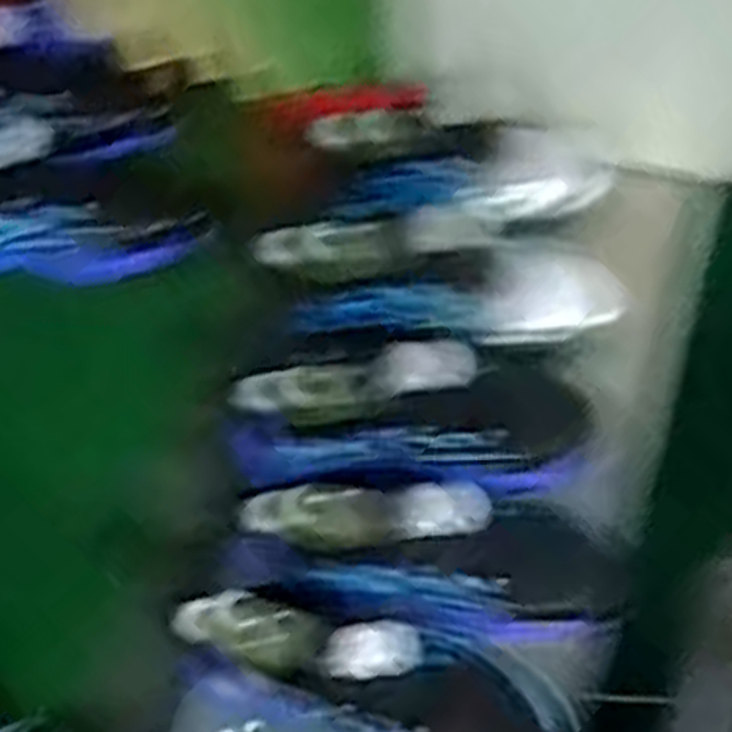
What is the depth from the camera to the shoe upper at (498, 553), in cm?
69.2
